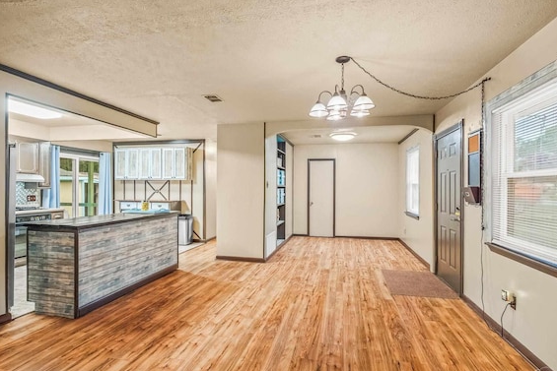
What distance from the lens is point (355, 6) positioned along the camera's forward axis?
196 cm

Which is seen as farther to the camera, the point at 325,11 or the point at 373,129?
the point at 373,129

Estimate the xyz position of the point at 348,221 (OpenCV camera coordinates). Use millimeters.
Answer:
(1834, 967, 7988)

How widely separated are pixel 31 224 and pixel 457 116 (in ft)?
16.5

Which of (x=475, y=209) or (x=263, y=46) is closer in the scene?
(x=263, y=46)

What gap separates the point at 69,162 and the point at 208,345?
609cm

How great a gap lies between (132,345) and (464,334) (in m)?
2.93

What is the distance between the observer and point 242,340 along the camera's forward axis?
8.50 feet

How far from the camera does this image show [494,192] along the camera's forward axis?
2919 millimetres

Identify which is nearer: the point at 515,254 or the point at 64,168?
the point at 515,254

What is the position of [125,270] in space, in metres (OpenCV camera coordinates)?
(-1.88, 1.04, 3.65)

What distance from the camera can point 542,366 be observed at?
2.18 m

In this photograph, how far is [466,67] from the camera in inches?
117

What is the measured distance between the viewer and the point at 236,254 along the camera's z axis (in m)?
5.51

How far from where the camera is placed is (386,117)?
495 centimetres

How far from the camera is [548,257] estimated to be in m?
2.21

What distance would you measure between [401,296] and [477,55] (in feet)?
8.93

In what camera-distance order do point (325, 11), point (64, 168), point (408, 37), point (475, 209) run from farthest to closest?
point (64, 168)
point (475, 209)
point (408, 37)
point (325, 11)

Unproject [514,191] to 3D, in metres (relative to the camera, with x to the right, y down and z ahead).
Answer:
(2.04, 0.05, 2.66)

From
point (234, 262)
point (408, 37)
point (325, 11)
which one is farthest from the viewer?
point (234, 262)

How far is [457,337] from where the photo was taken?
271cm

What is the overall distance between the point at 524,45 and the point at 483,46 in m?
0.29

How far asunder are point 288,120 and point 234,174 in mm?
1382
